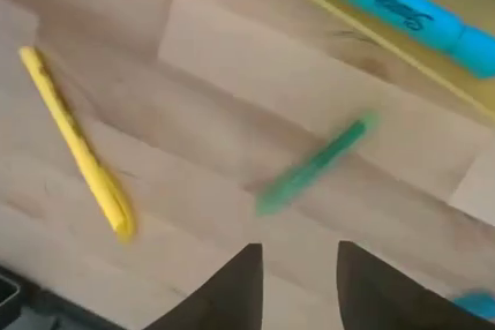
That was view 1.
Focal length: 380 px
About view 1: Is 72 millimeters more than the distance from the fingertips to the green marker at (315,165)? No.
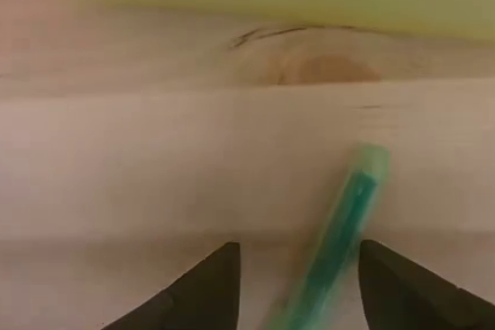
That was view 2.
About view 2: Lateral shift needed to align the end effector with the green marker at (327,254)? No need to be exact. 8 millimeters to the right.
